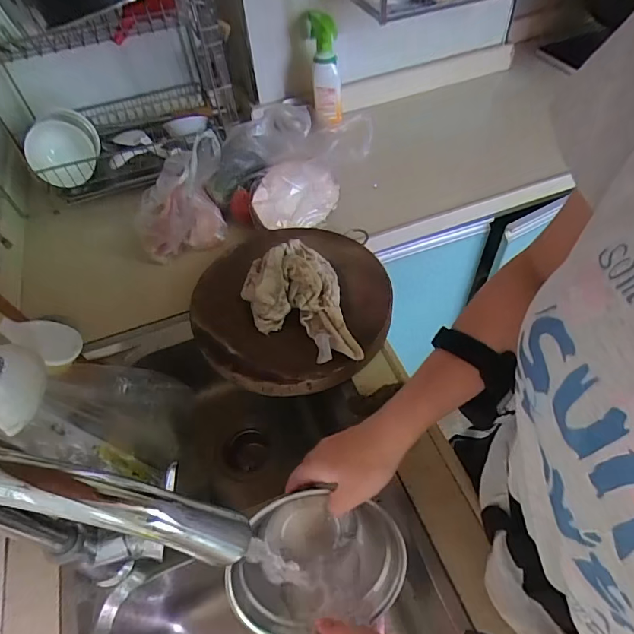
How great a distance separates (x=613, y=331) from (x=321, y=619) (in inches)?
16.00

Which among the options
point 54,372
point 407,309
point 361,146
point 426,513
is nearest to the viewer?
point 54,372

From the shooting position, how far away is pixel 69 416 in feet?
1.476

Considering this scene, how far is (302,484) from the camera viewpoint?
1.393 feet

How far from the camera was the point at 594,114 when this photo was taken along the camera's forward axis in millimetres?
265

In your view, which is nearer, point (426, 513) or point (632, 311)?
point (632, 311)

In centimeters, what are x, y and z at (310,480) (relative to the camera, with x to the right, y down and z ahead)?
(-0.6, 15.4, 41.5)

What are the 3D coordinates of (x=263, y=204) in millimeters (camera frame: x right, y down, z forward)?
(-94, -196, 772)

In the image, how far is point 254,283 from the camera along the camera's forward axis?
64.2cm

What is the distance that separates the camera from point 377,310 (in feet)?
2.112

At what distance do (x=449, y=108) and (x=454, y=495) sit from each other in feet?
3.231

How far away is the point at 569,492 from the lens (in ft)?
0.800

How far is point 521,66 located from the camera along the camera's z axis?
1.213 meters

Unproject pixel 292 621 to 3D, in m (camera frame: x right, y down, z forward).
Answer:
(-0.025, 0.306, 0.444)

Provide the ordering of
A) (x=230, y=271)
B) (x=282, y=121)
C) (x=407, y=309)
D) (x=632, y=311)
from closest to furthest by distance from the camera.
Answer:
(x=632, y=311) → (x=230, y=271) → (x=282, y=121) → (x=407, y=309)

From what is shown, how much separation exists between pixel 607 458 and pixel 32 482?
0.270m

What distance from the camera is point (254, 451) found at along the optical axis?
0.820 m

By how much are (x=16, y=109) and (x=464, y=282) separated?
106.8cm

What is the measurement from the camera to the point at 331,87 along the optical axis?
38.62 inches

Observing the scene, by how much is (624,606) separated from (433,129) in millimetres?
1141

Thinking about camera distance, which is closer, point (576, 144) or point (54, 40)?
point (576, 144)

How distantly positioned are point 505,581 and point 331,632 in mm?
173

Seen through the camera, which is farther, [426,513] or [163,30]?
[163,30]
